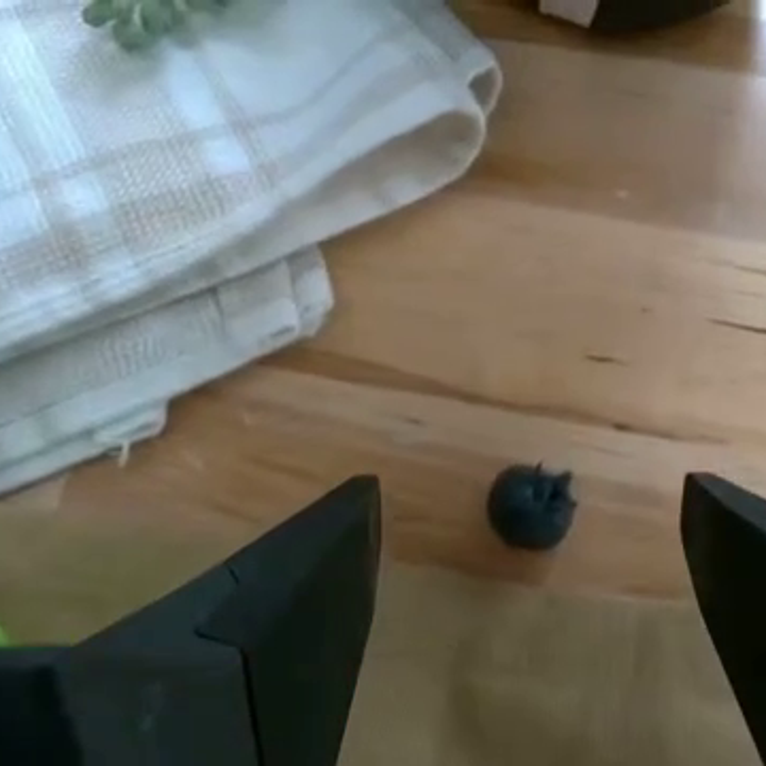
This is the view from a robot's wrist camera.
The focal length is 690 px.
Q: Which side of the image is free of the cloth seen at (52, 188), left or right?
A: right
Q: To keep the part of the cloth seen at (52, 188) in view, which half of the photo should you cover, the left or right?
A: right
